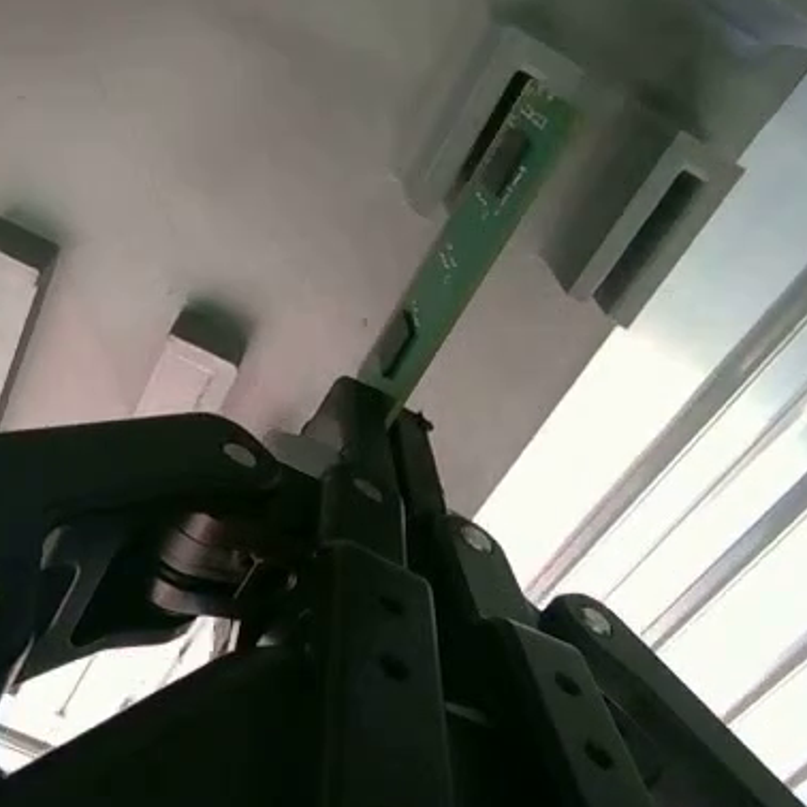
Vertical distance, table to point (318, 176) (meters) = 0.00
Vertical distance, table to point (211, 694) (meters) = 0.13
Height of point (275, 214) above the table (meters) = 0.00
